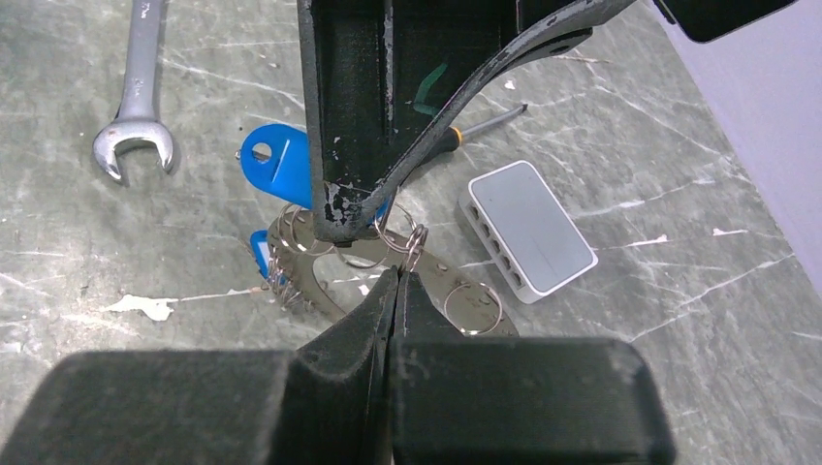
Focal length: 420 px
Of the two candidates, the wrench at (137, 106) and the blue-headed key at (276, 159), the one nearest the TCP is the blue-headed key.
The side-to-side move that centers the gripper on the screwdriver at (490, 119) is 70 millimeters to the right.
The fingertips would draw even with the screwdriver at (490, 119) after a forward move of 243 millimeters.
